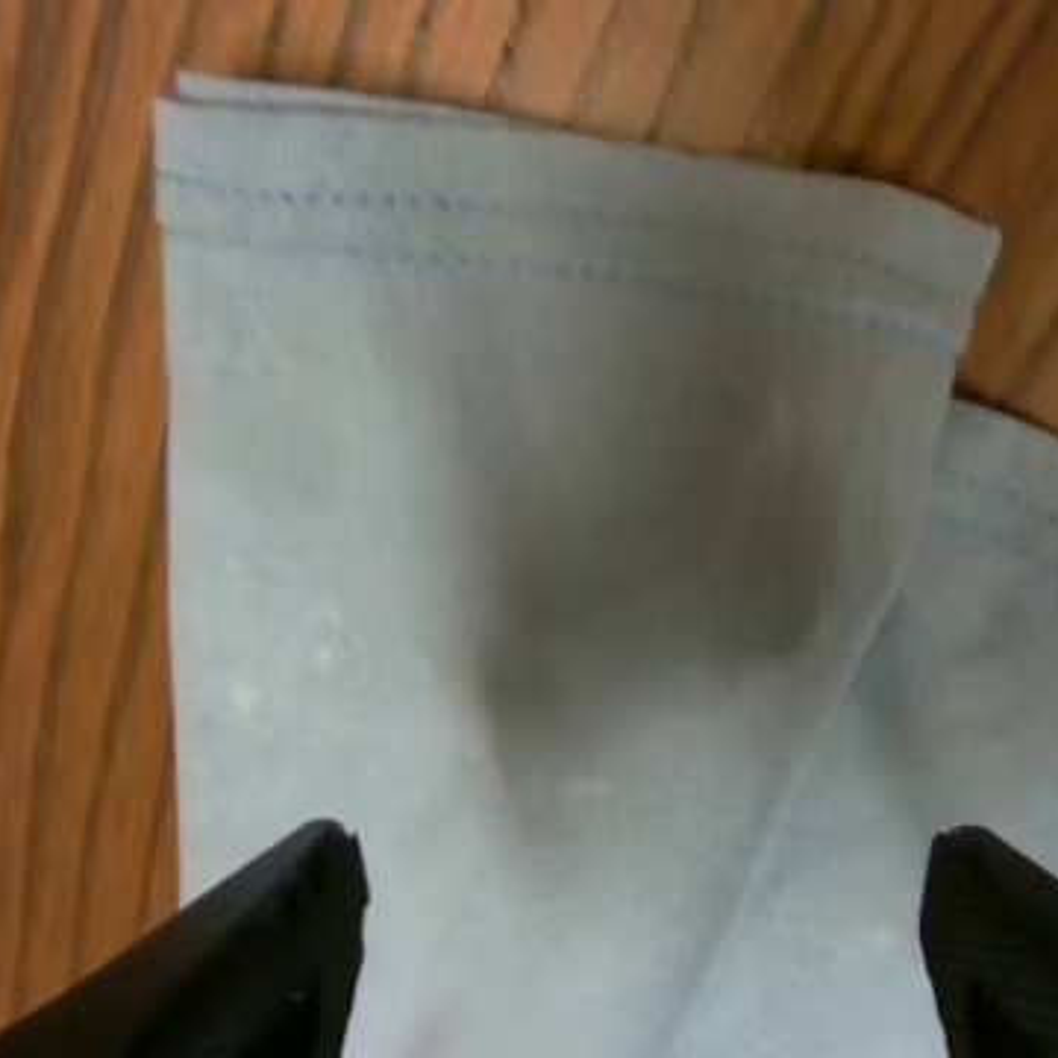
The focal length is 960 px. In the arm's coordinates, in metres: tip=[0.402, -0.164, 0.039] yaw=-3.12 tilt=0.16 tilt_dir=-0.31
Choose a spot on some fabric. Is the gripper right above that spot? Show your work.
Fabric: at (665, 615)
Where the gripper would land: (687, 659)
Offset right in the picture ~ -0.003 m
Offset up in the picture ~ 0.007 m
Picture right, in the arm's axes = (cos(yaw), sin(yaw)) = (cos(-3.12), sin(-3.12)) = (-1.000, -0.022)
Picture up, in the arm's axes = (-sin(yaw), cos(yaw)) = (0.022, -1.000)
Move = offset right * picture right + offset up * picture up = -0.003 * (-1.000, -0.022) + 0.007 * (0.022, -1.000) = (0.003, -0.007) m
Target = tip + move = (0.402, -0.164) + (0.003, -0.007) = (0.405, -0.171) m
Distance to move = sqrt(0.003**2 + (-0.007)**2) = 0.008 m
Lined up (within 0.02 m)? 0.008 < 0.02, so yes
